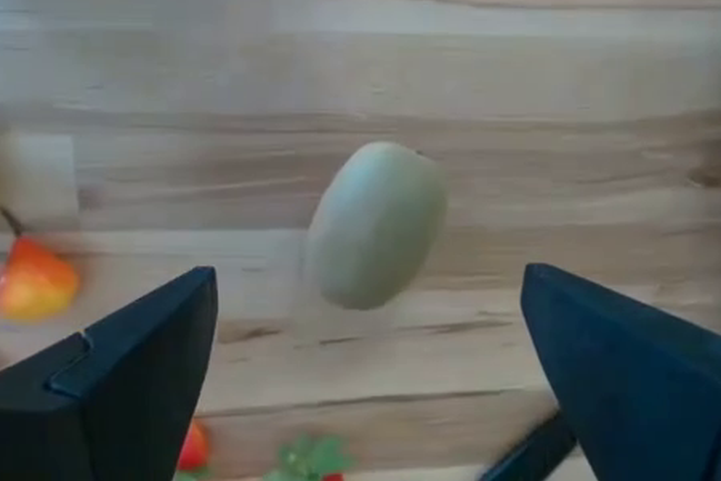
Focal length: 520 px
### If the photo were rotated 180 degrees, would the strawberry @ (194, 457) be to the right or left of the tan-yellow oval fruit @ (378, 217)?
Right

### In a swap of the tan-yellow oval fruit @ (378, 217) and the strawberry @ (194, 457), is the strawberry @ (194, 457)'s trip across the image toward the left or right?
Right

